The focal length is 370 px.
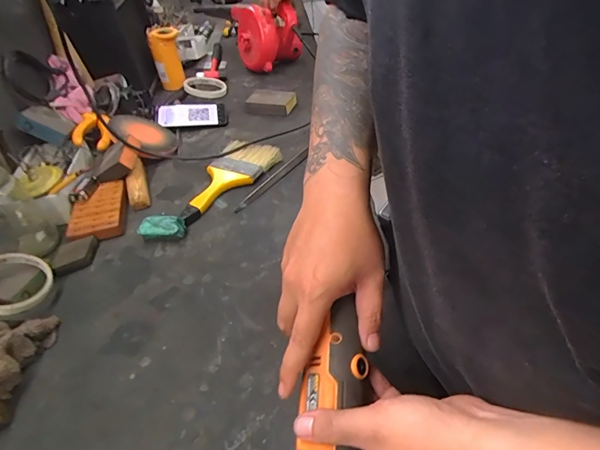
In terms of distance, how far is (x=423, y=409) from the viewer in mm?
229

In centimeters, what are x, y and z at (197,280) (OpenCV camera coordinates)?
(-14.3, 7.8, 53.2)

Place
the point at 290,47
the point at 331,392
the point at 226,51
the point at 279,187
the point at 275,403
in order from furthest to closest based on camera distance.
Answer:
the point at 226,51, the point at 290,47, the point at 279,187, the point at 275,403, the point at 331,392

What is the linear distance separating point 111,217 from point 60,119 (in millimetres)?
327

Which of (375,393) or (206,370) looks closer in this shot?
(375,393)

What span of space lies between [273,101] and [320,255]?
671mm

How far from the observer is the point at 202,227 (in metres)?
0.61

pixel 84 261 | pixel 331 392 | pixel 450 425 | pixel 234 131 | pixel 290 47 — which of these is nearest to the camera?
pixel 450 425

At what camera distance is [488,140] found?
0.17m

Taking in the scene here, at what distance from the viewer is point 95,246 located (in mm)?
597

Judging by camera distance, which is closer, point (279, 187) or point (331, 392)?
point (331, 392)

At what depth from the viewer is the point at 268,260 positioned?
0.54 m

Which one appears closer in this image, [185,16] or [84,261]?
[84,261]

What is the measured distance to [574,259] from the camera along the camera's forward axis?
0.15 metres

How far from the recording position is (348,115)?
1.039 feet

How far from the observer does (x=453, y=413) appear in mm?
225

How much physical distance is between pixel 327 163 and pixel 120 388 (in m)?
0.34

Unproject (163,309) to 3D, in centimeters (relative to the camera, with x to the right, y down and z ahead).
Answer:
(-17.9, 11.2, 50.4)

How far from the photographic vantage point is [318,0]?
253.6 centimetres

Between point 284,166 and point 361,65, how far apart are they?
387 mm

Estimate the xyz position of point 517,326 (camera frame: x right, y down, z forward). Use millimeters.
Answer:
(119, 56, 191)

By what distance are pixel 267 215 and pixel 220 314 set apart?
0.19 metres

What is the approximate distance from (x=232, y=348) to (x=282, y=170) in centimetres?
35.8
